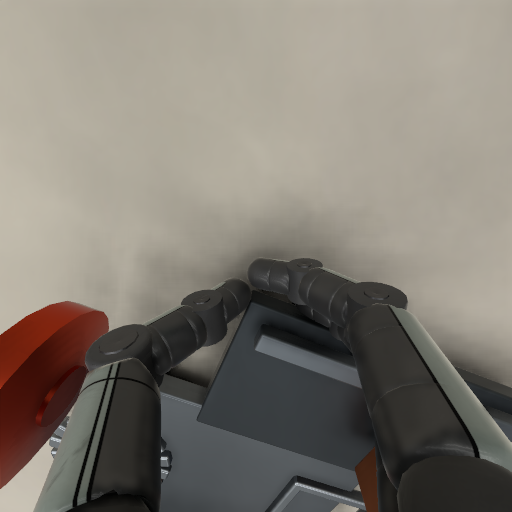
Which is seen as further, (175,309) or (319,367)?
(319,367)

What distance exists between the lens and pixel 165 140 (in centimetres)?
11.1

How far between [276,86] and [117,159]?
84 mm

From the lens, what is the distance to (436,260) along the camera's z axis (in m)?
0.126

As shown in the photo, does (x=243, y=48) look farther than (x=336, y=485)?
No

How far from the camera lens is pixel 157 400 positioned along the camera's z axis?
0.065m

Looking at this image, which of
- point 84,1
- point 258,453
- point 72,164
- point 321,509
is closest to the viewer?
point 84,1

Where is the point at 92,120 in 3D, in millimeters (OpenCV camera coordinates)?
(-78, -65, 110)

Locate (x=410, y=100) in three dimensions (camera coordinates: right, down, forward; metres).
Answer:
(0.068, -0.068, 0.101)

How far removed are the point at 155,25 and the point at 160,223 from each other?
8.5 centimetres

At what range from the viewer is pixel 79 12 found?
96 mm

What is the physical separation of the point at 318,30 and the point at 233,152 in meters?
0.058

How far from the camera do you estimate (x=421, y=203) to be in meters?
0.116

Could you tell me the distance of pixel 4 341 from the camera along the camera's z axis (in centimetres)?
7.2

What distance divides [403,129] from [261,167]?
6.7cm

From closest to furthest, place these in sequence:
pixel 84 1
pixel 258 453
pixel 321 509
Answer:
pixel 84 1 → pixel 258 453 → pixel 321 509

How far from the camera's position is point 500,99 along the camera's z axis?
0.099 m

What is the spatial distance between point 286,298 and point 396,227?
71 mm

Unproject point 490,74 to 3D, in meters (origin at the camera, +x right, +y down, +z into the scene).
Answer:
(0.098, -0.076, 0.096)

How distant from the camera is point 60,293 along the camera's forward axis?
14.6 centimetres

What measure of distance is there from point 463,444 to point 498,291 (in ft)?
0.473

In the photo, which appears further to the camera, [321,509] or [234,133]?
[321,509]

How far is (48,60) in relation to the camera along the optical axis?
10.2 cm
